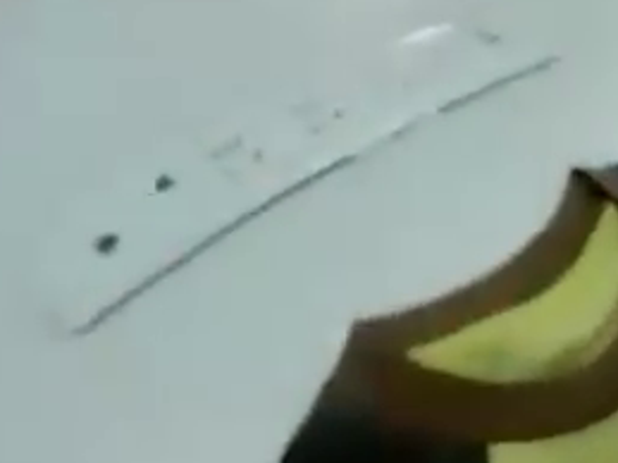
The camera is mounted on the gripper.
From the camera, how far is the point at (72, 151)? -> Around 22.7 centimeters.
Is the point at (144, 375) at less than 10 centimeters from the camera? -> Nope
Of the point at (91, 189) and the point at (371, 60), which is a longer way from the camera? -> It would be the point at (371, 60).
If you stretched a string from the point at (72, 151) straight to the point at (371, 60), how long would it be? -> Around 15.5 centimeters, point to point.
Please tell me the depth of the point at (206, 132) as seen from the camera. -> That's 22.3 centimeters.
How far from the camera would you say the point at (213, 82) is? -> 25.2 centimeters or so.
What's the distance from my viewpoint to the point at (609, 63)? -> Somewhere near 26.4 centimeters.
